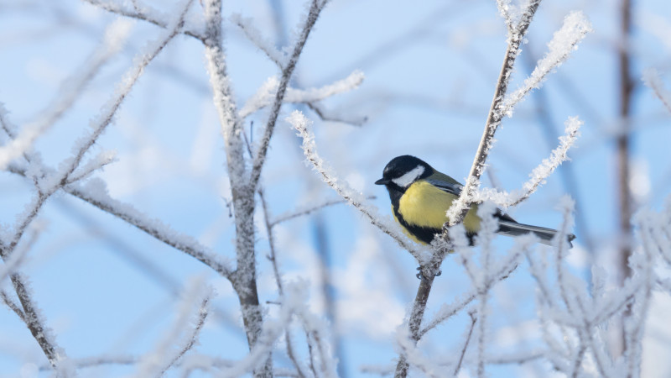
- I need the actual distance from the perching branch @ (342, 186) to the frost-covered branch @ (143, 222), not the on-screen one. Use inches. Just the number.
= 5.5
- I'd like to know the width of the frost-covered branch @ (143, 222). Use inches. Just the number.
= 0.4
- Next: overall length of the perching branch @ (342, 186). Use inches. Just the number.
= 4.9
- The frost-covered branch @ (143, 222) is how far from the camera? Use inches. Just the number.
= 24.0
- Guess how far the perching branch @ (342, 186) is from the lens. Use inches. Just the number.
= 22.9
